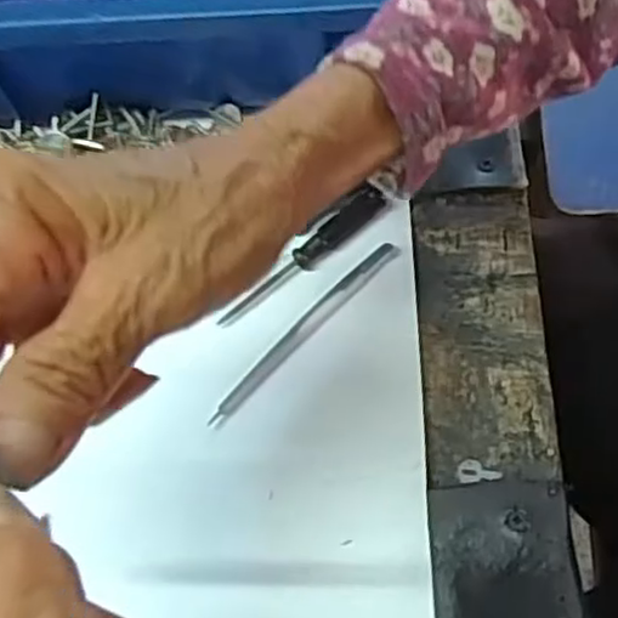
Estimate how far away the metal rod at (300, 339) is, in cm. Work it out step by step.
Endpoints: (209, 422), (393, 243)
True size ≈ 10.9 cm
Size in pixels = √((393 - 209)² + (422 - 243)²) = 257 px
Focal length ≈ 820 px
Distance = focal length × true size / size in pixels = 820 × 10.9 / 257 = 34.8 cm
